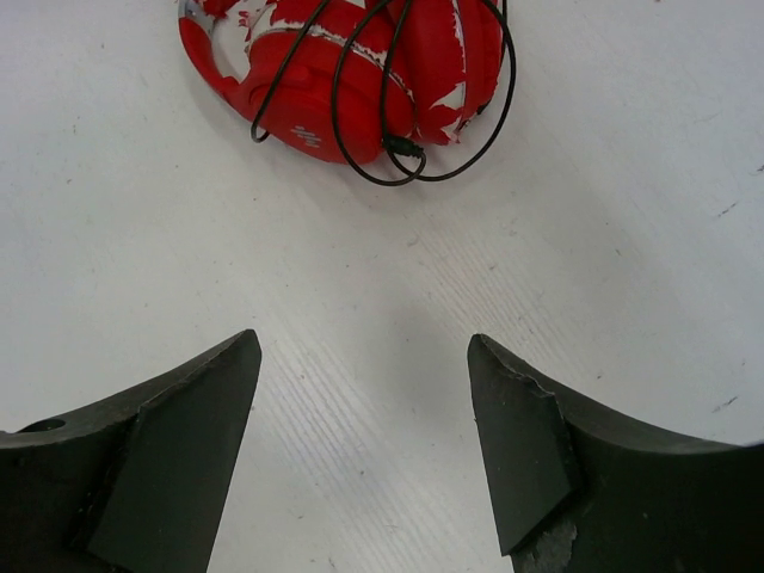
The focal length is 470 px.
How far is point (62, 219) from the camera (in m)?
0.29
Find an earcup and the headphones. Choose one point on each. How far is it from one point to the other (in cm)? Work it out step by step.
Earcup: pixel (299, 114), depth ≈ 21.9 cm
Headphones: pixel (359, 96), depth ≈ 21.1 cm
Gap in the image plane ≈ 2.9 cm
Depth gap = 21.9 - 21.1 = 0.8 cm
Straight-line distance = sqrt(gap in the image plane^2 + depth gap^2) = sqrt(2.9^2 + 0.8^2) = 3.0 cm
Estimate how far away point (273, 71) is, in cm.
21.1
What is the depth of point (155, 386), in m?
0.10
